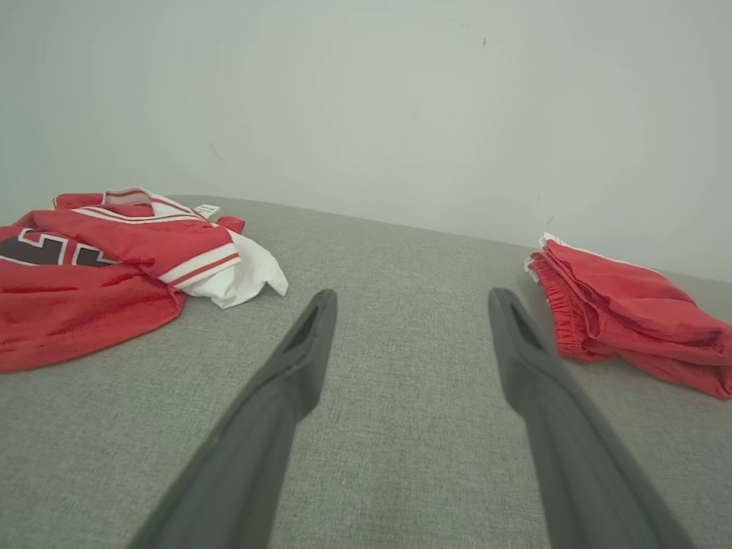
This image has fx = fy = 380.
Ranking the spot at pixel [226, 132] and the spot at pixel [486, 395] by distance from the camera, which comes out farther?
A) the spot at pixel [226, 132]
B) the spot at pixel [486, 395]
A
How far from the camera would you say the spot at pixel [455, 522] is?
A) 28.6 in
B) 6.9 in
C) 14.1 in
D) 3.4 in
B
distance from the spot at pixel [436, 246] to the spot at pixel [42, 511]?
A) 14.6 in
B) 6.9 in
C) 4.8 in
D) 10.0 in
A
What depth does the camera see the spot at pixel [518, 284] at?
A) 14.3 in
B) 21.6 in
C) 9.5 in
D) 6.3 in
A
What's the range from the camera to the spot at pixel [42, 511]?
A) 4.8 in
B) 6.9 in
B
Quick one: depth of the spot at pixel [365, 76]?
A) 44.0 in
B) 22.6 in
B
